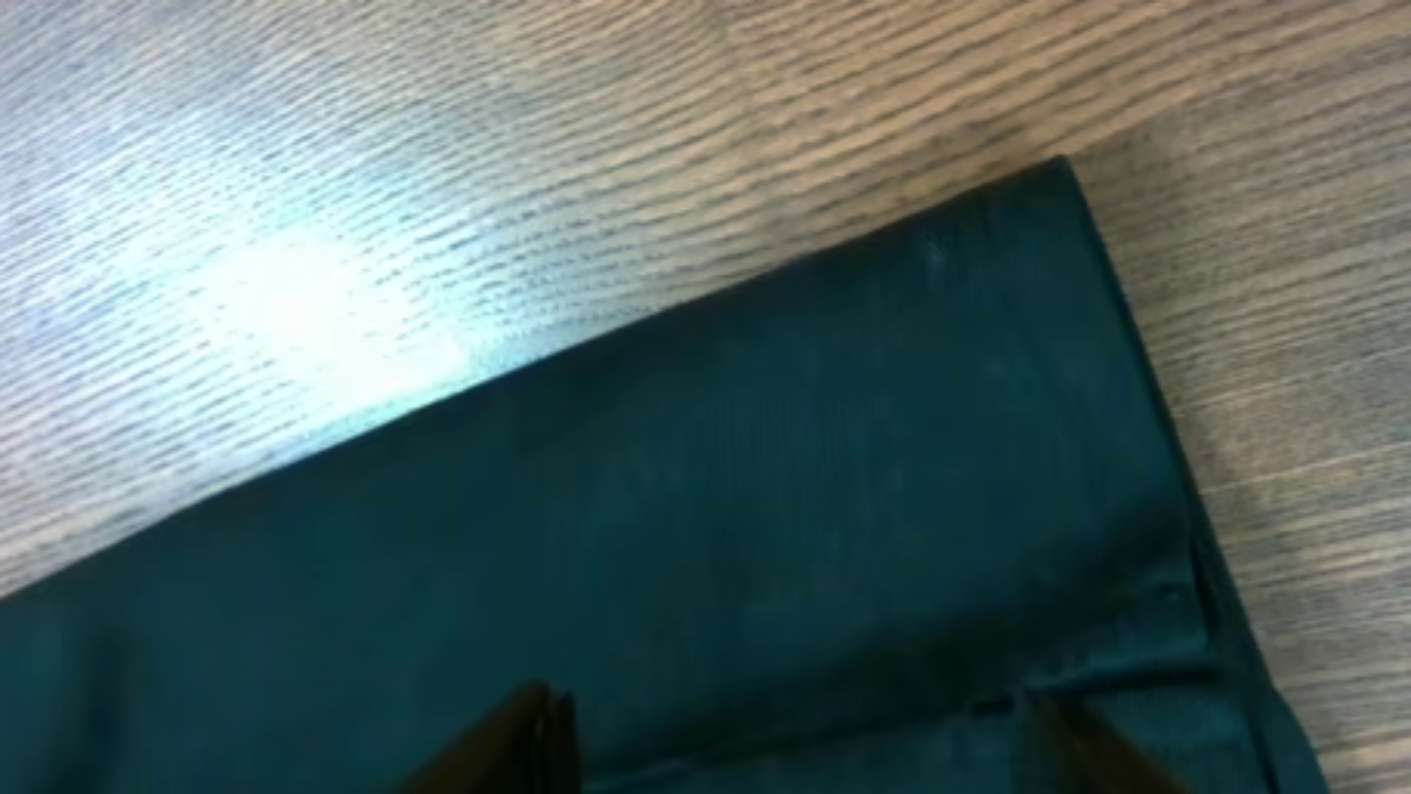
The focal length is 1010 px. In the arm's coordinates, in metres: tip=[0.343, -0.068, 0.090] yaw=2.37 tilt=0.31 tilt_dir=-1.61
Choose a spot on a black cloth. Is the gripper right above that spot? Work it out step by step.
Black cloth: at (813, 517)
Where the gripper would land: (904, 455)
Offset right in the picture ~ -0.017 m
Offset up in the picture ~ -0.014 m
Picture right, in the arm's axes = (cos(yaw), sin(yaw)) = (cos(2.37), sin(2.37)) = (-0.717, 0.697)
Picture up, in the arm's axes = (-sin(yaw), cos(yaw)) = (-0.697, -0.717)
Move = offset right * picture right + offset up * picture up = -0.017 * (-0.717, 0.697) + (-0.014) * (-0.697, -0.717) = (0.022, -0.002) m
Goal = tip + move = (0.343, -0.068) + (0.022, -0.002) = (0.365, -0.070) m
Length of the move = sqrt(0.022**2 + (-0.002)**2) = 0.022 m
Lined up (within 0.02 m)? 0.022 >= 0.02, so no
